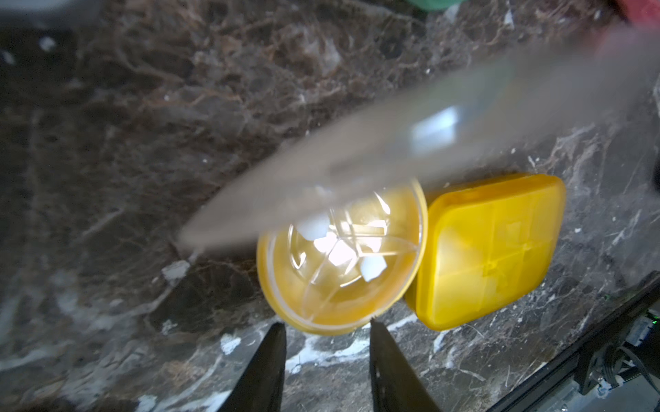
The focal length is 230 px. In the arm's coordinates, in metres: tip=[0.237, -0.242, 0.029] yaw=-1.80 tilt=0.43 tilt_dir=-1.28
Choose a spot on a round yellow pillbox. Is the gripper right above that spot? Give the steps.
Round yellow pillbox: pixel (339, 278)
Where the gripper would land: (312, 306)
Gap right in the picture ≈ 0.009 m
Gap up in the picture ≈ 0.019 m
Picture right, in the arm's axes = (cos(yaw), sin(yaw)) = (cos(-1.80), sin(-1.80)) = (-0.227, -0.974)
Picture up, in the arm's axes = (-sin(yaw), cos(yaw)) = (0.974, -0.227)
Move = gap right × picture right + gap up × picture up = 0.009 × (-0.227, -0.974) + 0.019 × (0.974, -0.227) = (0.016, -0.013) m
Target = tip + move = (0.237, -0.242) + (0.016, -0.013) = (0.253, -0.255) m
Distance to move = √(0.016² + (-0.013)²) = 0.021 m
Lined up (within 0.02 m)? 0.021 ≥ 0.02, so no
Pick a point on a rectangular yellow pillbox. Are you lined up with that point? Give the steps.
Rectangular yellow pillbox: pixel (489, 249)
Where the gripper would land: (312, 306)
Gap right in the picture ≈ 0.086 m
Gap up in the picture ≈ 0.023 m
Picture right, in the arm's axes = (cos(yaw), sin(yaw)) = (cos(-1.80), sin(-1.80)) = (-0.227, -0.974)
Picture up, in the arm's axes = (-sin(yaw), cos(yaw)) = (0.974, -0.227)
Move = gap right × picture right + gap up × picture up = 0.086 × (-0.227, -0.974) + 0.023 × (0.974, -0.227) = (0.003, -0.089) m
Target = tip + move = (0.237, -0.242) + (0.003, -0.089) = (0.240, -0.331) m
Distance to move = √(0.003² + (-0.089)²) = 0.089 m
Lined up (within 0.02 m)? 0.089 ≥ 0.02, so no
